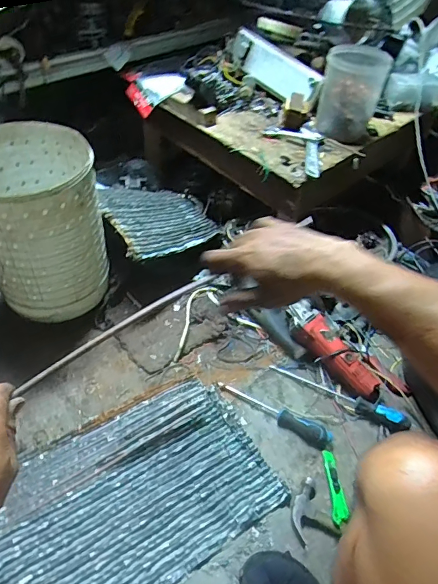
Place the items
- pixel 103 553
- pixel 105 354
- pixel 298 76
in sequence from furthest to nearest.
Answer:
pixel 298 76 → pixel 105 354 → pixel 103 553

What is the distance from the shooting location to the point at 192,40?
118.8cm

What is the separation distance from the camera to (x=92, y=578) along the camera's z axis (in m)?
0.688

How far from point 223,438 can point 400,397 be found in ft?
1.326

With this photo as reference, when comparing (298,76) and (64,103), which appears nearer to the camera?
(298,76)

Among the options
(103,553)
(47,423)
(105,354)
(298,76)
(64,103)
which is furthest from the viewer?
(64,103)

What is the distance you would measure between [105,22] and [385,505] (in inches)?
46.16

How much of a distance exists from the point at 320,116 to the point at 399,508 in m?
0.937

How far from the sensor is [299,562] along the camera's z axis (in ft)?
2.340

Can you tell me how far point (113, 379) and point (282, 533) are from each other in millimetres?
453

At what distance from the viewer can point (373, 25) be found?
1.253m

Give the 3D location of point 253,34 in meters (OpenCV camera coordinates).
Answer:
(0.094, -0.700, 1.169)

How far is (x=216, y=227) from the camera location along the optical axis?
1.154 meters

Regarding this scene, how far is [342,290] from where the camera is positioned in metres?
0.407

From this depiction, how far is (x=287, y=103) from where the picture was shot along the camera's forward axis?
1070 millimetres

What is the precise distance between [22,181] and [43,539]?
72.5 cm

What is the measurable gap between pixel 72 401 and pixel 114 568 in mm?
326

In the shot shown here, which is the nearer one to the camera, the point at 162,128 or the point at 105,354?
the point at 105,354

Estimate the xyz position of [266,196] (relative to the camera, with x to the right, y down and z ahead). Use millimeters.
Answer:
(114, -229, 1036)

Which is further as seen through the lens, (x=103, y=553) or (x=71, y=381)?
(x=71, y=381)

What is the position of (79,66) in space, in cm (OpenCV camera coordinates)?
(-34.4, -55.7, 106.3)

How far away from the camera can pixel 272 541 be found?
29.52 inches

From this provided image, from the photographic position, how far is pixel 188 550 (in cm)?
71.6
